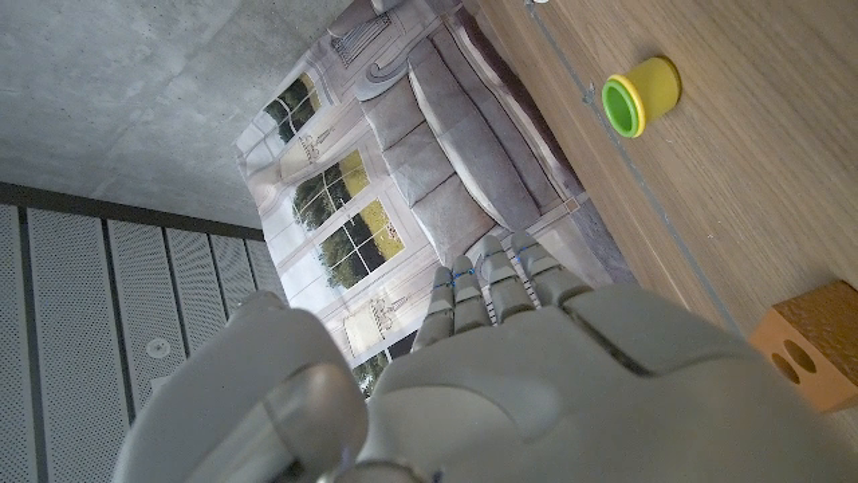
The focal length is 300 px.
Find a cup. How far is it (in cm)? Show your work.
Location: (638, 101)
Opposite edges: (631, 70), (655, 119)
Apparent size = √((655 - 631)² + (119 - 70)²) = 55 px
True size ≈ 4.4 cm
Distance = focal length × true size / apparent size = 300 × 4.4 / 55 = 24.0 cm
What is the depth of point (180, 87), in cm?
96.8
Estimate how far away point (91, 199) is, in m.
1.165
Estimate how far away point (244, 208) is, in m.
1.637
